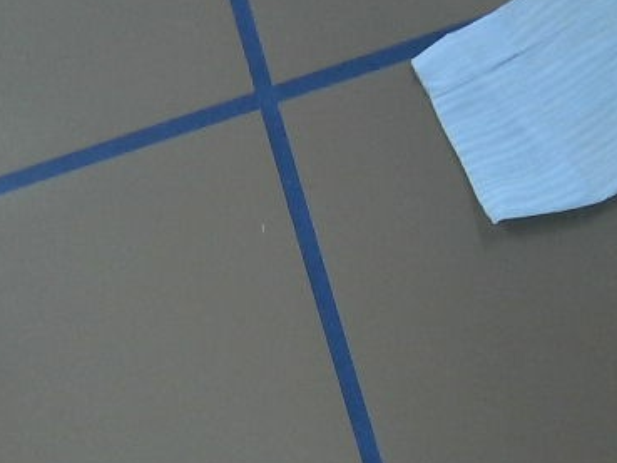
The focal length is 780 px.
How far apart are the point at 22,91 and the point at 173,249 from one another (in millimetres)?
126

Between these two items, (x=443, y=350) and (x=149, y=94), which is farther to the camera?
(x=149, y=94)

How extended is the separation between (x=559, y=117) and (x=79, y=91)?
0.259 metres

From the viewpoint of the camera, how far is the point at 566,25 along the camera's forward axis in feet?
1.334

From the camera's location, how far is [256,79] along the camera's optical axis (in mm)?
425

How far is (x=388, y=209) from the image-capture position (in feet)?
1.342

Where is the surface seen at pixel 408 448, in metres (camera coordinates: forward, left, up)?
(0.392, -0.051, -0.111)

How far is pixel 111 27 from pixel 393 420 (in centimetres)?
26.4

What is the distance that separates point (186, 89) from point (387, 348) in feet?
0.581

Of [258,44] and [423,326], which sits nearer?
[423,326]

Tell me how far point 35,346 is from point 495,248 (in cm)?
25.2

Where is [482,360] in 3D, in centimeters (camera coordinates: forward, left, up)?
(39.4, -8.9, -6.6)

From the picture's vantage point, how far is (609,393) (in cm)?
38.4

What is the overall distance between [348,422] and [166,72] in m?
0.213

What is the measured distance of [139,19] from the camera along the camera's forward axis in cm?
43.7

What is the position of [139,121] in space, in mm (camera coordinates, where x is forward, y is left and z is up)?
(430, 92, 60)

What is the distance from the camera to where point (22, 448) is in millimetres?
418

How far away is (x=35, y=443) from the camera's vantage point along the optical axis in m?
0.417

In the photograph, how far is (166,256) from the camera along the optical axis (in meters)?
0.420

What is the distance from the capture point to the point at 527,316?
0.394 metres
